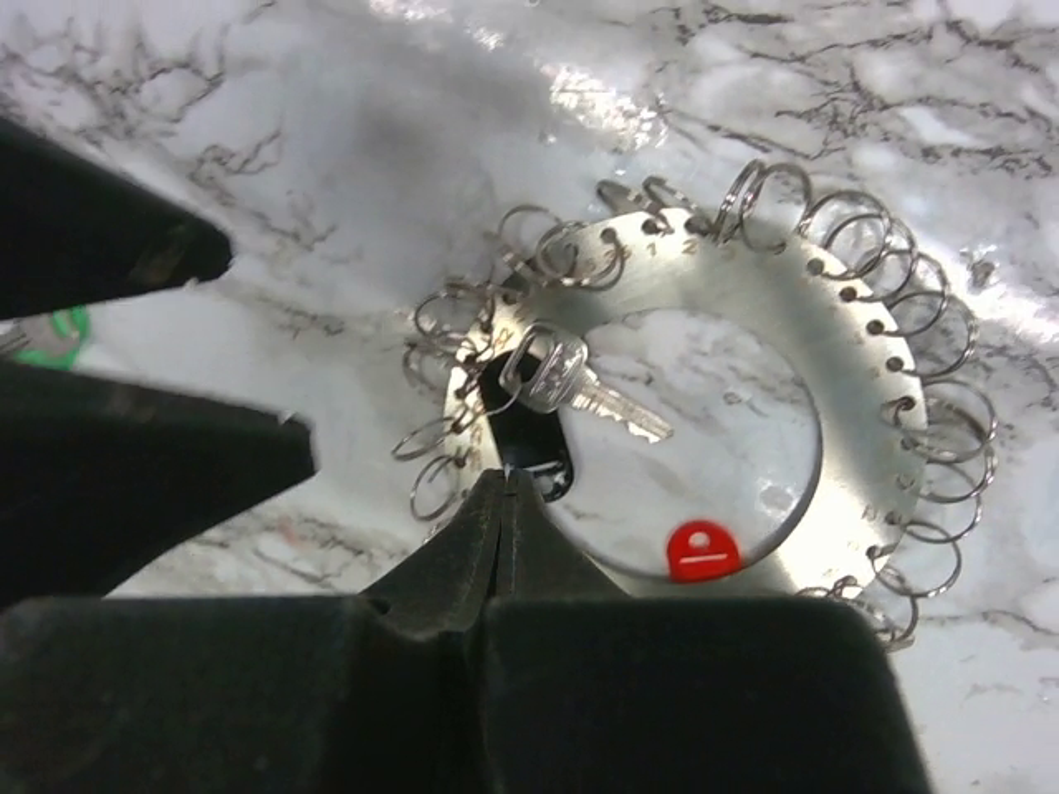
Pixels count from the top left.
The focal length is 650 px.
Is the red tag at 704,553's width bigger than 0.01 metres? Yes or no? Yes.
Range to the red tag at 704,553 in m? 0.202
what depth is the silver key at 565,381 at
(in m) 0.197
